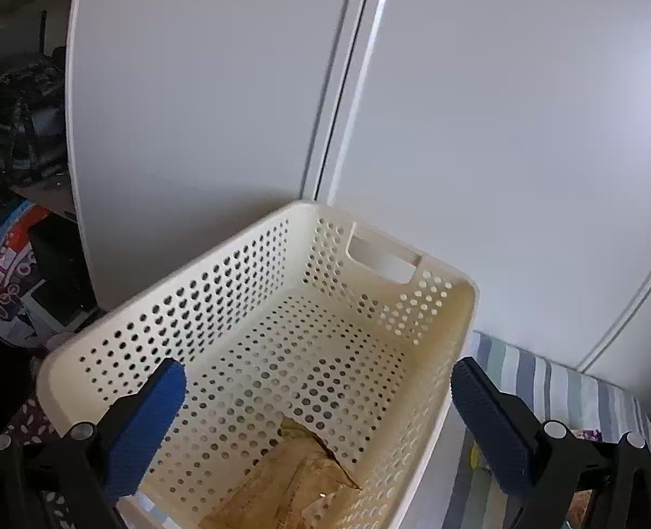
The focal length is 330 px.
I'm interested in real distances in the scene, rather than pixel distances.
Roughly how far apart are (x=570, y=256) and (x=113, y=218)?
636mm

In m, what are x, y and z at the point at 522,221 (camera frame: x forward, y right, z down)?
(0.290, 0.199, -0.044)

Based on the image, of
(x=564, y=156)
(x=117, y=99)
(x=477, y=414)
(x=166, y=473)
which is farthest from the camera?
(x=117, y=99)

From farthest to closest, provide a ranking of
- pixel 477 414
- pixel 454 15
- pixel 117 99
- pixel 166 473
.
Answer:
1. pixel 117 99
2. pixel 454 15
3. pixel 166 473
4. pixel 477 414

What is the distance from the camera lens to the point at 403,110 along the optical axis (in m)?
0.273

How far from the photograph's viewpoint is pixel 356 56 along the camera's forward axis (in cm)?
25.6

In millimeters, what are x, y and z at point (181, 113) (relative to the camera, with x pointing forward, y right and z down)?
(330, -166, -177)

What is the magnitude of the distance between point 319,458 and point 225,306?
14.5 cm

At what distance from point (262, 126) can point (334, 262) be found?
159 mm

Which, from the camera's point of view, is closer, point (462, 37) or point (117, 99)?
point (462, 37)

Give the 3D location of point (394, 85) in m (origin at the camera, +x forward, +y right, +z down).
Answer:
(0.263, 0.063, -0.161)

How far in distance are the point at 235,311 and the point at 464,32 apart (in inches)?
12.72

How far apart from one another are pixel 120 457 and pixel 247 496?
0.152 meters

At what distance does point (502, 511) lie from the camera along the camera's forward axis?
0.198 meters

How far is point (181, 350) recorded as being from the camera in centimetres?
23.3

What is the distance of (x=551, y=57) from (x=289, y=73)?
9.82 inches

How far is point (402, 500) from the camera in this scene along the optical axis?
12.0 centimetres

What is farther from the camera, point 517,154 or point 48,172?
point 48,172

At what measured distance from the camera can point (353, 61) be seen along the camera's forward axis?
25.9 centimetres

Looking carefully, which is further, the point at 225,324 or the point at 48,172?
the point at 48,172

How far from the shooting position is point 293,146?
321 mm

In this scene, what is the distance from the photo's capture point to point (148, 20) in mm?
270

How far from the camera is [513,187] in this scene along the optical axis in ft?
0.907
